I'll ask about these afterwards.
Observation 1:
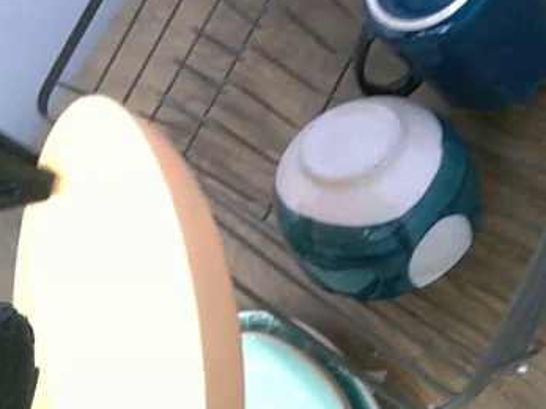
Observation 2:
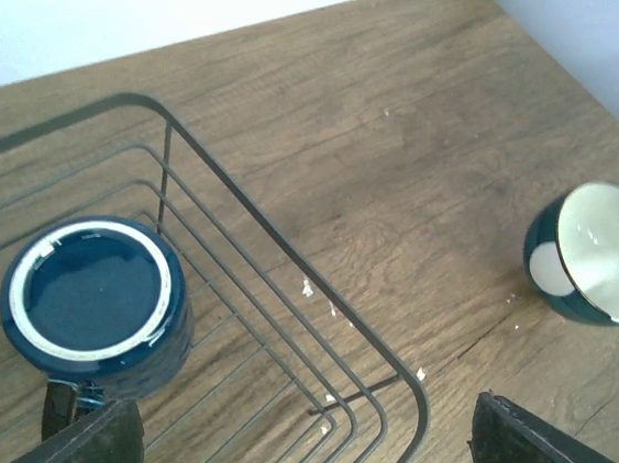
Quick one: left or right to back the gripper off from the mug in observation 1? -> Left.
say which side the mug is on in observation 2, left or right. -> Left.
